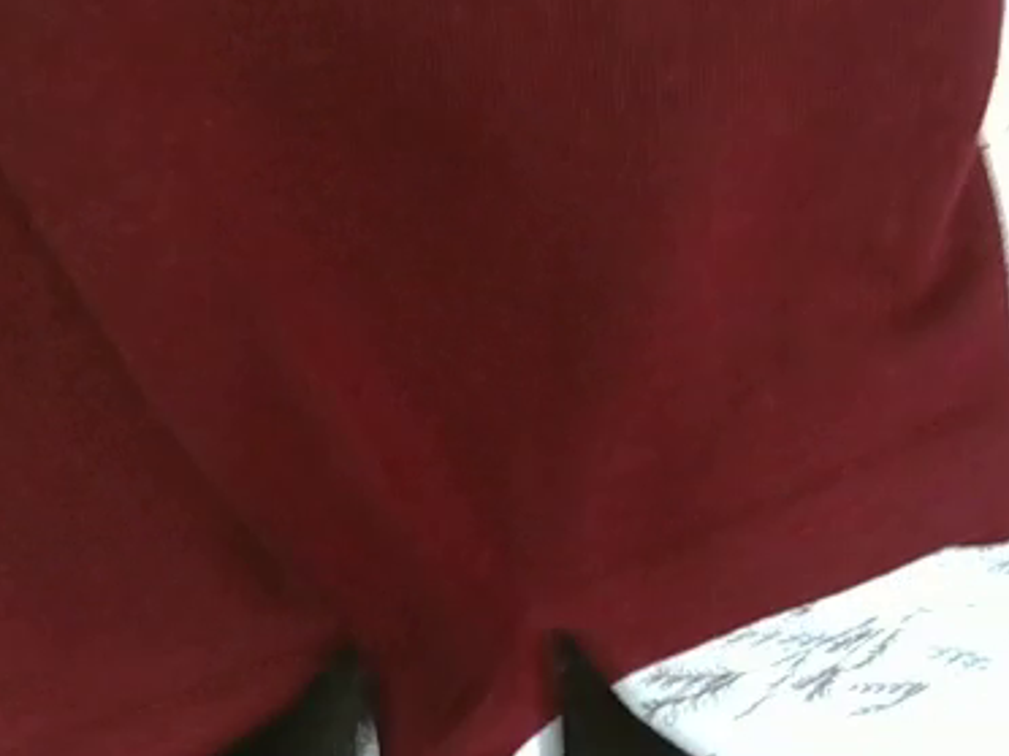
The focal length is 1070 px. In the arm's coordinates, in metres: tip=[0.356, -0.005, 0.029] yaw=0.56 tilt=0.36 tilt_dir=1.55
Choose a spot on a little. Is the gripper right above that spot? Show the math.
Little: at (462, 657)
Going straight down, the gripper lands at: (439, 585)
Error right in the image ≈ 0.005 m
Error up in the image ≈ -0.013 m
Image right, in the arm's axes = (cos(yaw), sin(yaw)) = (cos(0.56), sin(0.56)) = (0.847, 0.531)
Image up, in the arm's axes = (-sin(yaw), cos(yaw)) = (-0.531, 0.847)
Move = error right * image right + error up * image up = 0.005 * (0.847, 0.531) + (-0.013) * (-0.531, 0.847) = (0.011, -0.008) m
Goal = tip + move = (0.356, -0.005) + (0.011, -0.008) = (0.367, -0.013) m
Length of the move = sqrt(0.011^2 + (-0.008)^2) = 0.014 m
Lined up (within 0.02 m)? 0.014 < 0.02, so yes
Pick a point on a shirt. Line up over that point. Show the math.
Shirt: at (278, 256)
Going straight down, the gripper lands at: (439, 585)
Error right in the image ≈ -0.018 m
Error up in the image ≈ 0.052 m
Image right, in the arm's axes = (cos(yaw), sin(yaw)) = (cos(0.56), sin(0.56)) = (0.847, 0.531)
Image up, in the arm's axes = (-sin(yaw), cos(yaw)) = (-0.531, 0.847)
Move = error right * image right + error up * image up = -0.018 * (0.847, 0.531) + 0.052 * (-0.531, 0.847) = (-0.043, 0.034) m
Goal = tip + move = (0.356, -0.005) + (-0.043, 0.034) = (0.313, 0.029) m
Length of the move = sqrt((-0.043)^2 + 0.034^2) = 0.055 m
Already lined up (within 0.02 m)? 0.055 >= 0.02, so no
